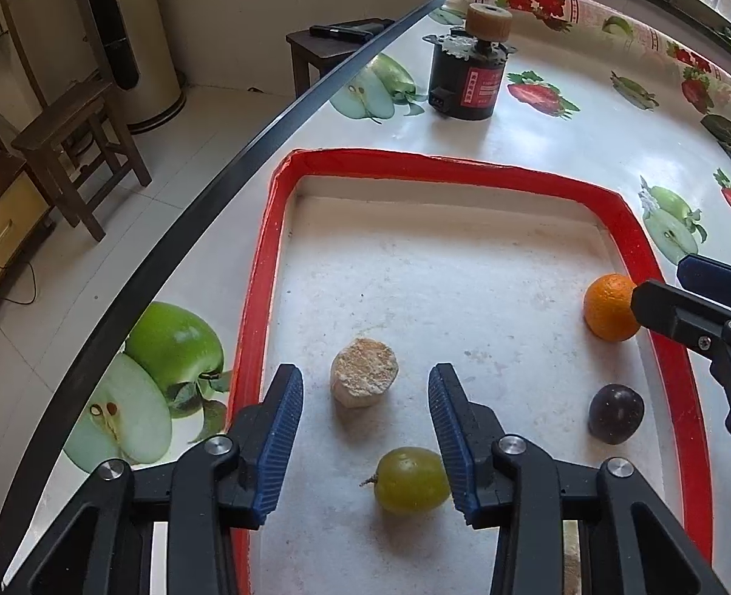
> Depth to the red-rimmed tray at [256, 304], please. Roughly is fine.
approx. 14 cm
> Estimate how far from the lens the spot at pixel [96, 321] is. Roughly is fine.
approx. 96 cm
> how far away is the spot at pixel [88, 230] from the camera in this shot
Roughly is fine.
approx. 107 cm
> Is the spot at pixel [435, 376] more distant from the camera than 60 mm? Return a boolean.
true
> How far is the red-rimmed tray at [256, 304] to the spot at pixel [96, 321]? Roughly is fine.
approx. 116 cm
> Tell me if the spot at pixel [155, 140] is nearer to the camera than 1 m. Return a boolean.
false
